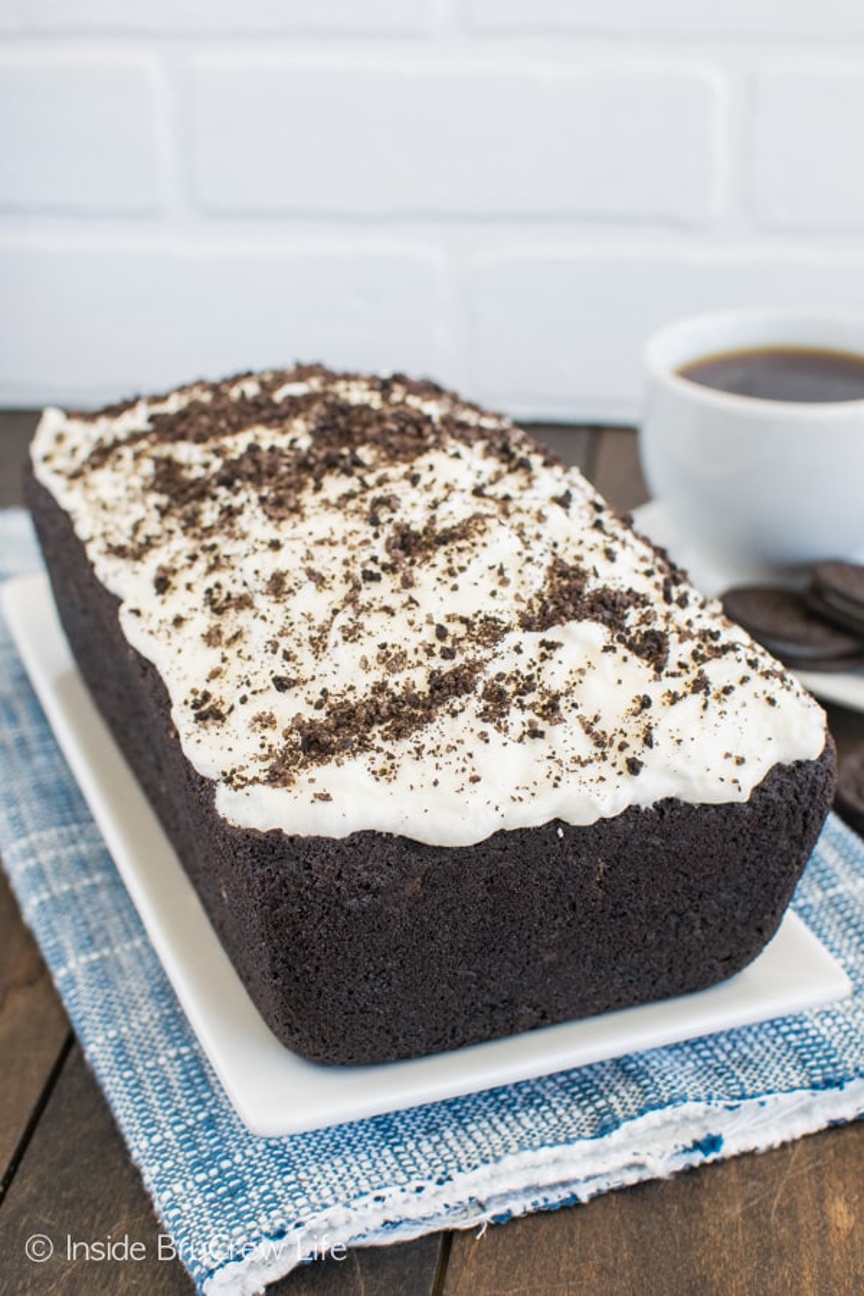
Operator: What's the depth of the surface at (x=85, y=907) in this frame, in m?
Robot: 0.50 meters
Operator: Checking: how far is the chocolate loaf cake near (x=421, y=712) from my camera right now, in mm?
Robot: 432 millimeters
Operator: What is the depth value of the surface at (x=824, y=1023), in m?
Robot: 0.46 meters
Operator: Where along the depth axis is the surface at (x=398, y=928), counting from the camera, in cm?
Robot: 43 centimeters
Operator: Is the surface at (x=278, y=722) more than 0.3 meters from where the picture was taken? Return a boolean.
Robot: True
